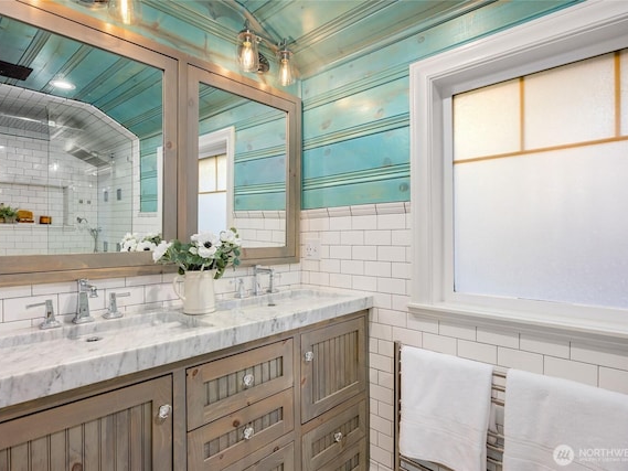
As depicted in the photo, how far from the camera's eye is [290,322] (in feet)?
4.94

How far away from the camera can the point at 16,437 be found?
87 cm

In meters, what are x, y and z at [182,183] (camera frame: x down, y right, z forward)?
(-0.24, -0.61, 1.68)

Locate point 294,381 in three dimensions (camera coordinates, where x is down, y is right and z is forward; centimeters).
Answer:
(62, -8, 155)

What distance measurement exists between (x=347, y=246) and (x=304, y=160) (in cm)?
62

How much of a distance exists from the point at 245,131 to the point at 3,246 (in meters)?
1.23

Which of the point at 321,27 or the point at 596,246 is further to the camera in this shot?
the point at 321,27

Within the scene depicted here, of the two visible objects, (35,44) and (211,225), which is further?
(211,225)

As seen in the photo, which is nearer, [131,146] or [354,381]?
[131,146]

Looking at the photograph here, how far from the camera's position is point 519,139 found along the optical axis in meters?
1.63

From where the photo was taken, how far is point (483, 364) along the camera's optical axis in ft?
5.09

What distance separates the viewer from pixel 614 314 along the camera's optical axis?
1393mm

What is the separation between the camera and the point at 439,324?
68.9 inches

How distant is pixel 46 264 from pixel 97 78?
30.0 inches

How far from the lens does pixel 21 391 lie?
2.80 feet

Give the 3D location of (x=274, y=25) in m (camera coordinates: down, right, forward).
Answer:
(-1.16, -0.22, 2.02)

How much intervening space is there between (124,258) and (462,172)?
1.58 meters

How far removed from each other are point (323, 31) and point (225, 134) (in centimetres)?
77

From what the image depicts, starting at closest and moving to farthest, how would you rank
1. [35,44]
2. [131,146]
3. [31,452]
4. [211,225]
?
[31,452] → [35,44] → [131,146] → [211,225]

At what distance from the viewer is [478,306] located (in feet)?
5.59

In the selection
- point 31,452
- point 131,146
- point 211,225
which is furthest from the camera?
point 211,225

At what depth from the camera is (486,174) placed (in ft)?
5.63

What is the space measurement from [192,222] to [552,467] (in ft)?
5.67
